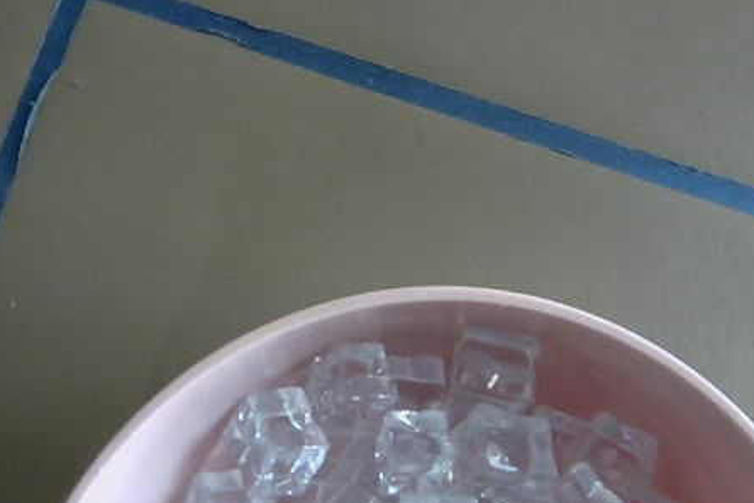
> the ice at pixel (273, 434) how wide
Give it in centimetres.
2.5
